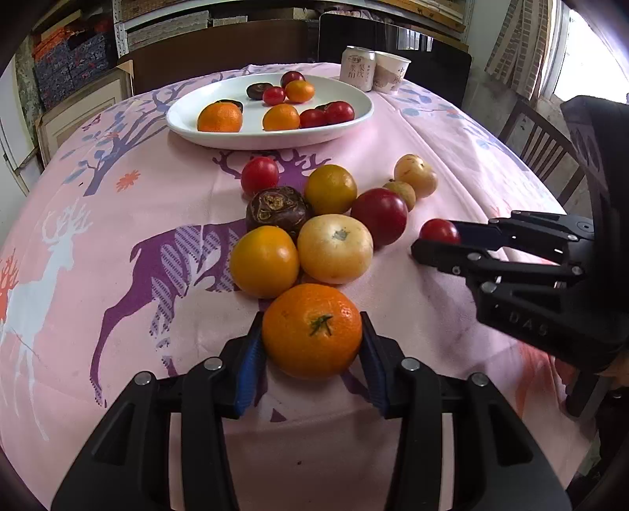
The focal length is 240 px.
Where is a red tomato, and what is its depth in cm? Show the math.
Pixel: (260, 174)
Edges: (240, 182), (277, 166)
Apparent size = √((277 − 240)² + (182 − 166)²) = 40 px
Real size ≈ 2.8 cm
Depth = focal length × real size ÷ apparent size = 240 × 2.8 ÷ 40 = 16.8 cm
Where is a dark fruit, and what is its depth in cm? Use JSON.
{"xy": [378, 208], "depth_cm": 14.3}
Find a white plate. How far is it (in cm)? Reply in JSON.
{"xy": [182, 116], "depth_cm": 22.9}
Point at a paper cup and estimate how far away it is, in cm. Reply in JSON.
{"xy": [392, 66], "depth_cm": 32.2}
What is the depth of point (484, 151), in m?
0.269
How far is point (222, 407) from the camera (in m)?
0.061
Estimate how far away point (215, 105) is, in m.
0.184
